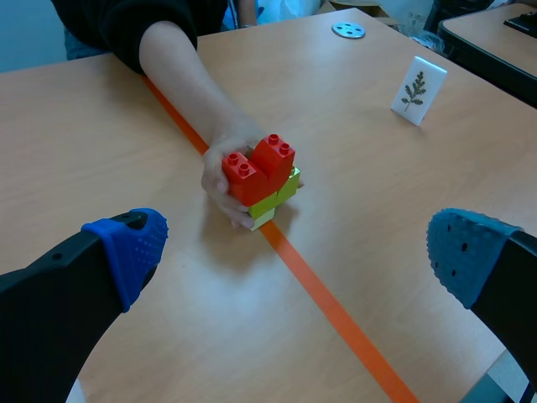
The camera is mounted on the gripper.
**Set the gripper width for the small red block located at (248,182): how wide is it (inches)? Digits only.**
2.2

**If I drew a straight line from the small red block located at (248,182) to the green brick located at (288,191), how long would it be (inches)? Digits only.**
3.0

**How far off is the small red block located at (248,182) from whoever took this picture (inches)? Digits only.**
11.9

